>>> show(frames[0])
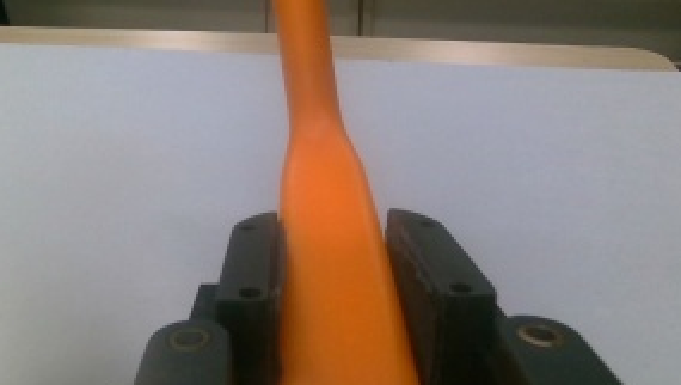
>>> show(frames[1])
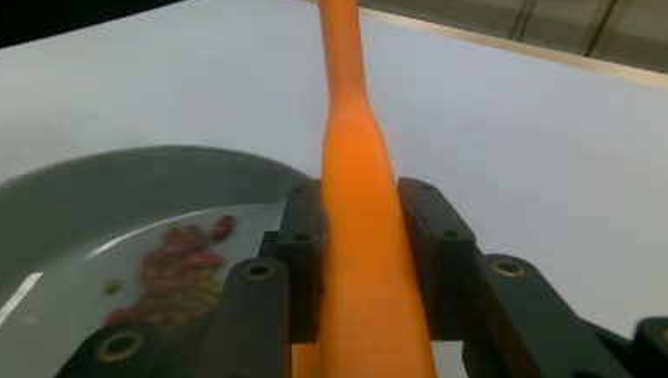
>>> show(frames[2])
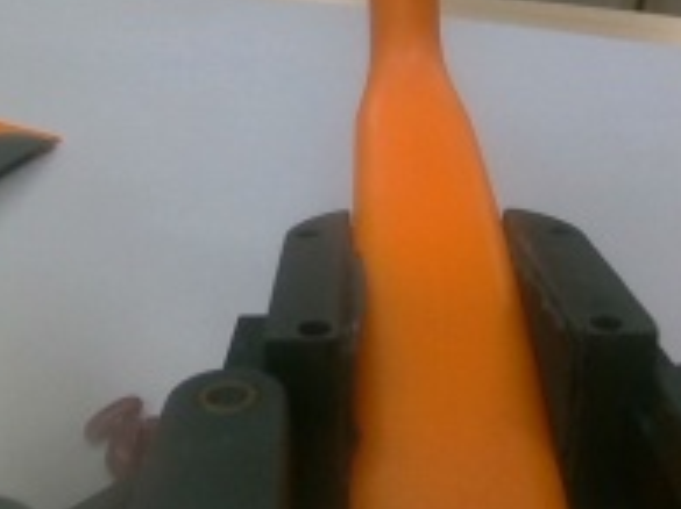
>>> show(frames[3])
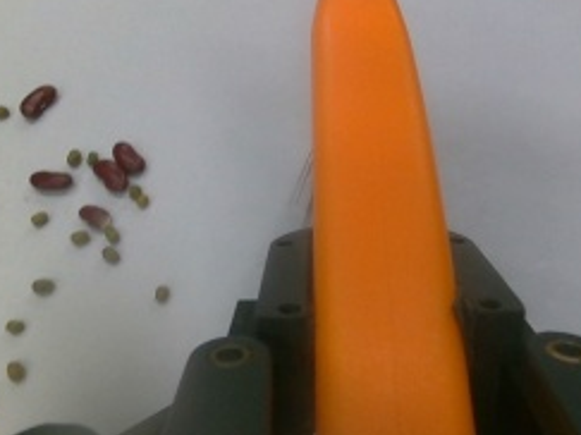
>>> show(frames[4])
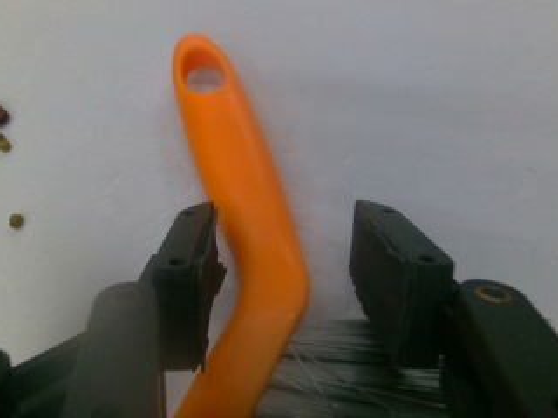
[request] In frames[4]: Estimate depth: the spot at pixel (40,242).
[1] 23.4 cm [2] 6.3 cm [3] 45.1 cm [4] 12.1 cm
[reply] 4
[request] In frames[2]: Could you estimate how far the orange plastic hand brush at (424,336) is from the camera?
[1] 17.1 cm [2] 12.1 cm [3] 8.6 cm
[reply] 3
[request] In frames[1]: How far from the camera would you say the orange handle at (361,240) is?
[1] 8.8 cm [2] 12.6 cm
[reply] 1
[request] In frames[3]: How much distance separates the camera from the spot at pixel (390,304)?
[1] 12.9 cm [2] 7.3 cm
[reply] 2
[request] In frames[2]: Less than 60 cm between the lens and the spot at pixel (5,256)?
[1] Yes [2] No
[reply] 1
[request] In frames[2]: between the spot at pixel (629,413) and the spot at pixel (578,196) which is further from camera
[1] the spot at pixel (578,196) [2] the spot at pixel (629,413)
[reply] 1
